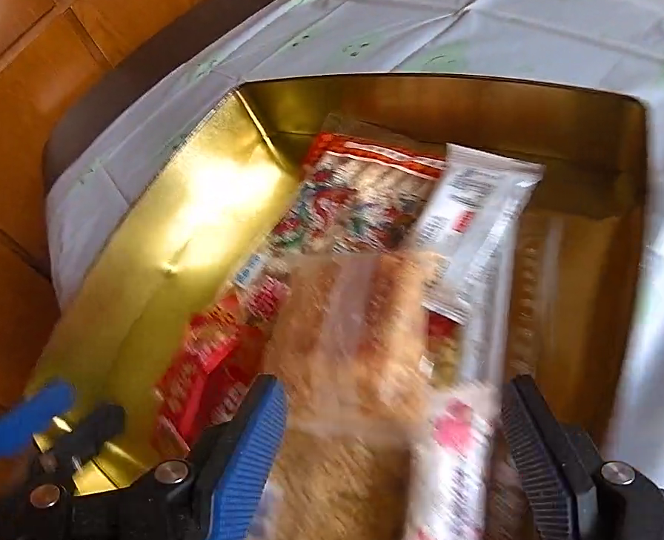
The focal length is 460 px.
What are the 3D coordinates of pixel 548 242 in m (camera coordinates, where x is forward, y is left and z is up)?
(0.190, -0.097, 0.012)

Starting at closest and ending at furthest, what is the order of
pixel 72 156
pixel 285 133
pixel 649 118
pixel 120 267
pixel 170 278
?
pixel 649 118
pixel 120 267
pixel 170 278
pixel 285 133
pixel 72 156

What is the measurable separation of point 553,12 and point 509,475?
0.37 meters

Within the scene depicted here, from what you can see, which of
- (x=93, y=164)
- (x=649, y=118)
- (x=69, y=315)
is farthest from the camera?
(x=93, y=164)

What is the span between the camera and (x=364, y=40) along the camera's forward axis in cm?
39.0

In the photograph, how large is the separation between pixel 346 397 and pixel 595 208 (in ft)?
0.52

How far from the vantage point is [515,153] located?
241 mm

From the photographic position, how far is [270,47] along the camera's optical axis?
18.09 inches

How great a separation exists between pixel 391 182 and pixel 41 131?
783 mm

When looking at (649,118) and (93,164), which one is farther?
(93,164)

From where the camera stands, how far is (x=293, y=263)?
24.1 cm

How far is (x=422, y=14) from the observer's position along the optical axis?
1.248 ft

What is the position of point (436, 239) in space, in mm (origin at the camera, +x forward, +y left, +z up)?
(200, -47, 13)

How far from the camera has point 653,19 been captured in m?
0.27

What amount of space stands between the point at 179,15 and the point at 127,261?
2.406 ft

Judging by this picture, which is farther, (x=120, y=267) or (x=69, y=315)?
(x=120, y=267)

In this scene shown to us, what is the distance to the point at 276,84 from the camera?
297 mm

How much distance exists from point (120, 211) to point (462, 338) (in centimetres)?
33.2

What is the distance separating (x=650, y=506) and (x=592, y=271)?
154mm

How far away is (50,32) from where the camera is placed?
0.63 m

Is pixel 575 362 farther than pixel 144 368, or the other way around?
pixel 144 368

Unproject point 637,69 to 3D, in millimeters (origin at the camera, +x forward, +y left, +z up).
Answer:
(244, -210, 142)

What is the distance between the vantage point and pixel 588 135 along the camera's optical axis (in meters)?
0.20
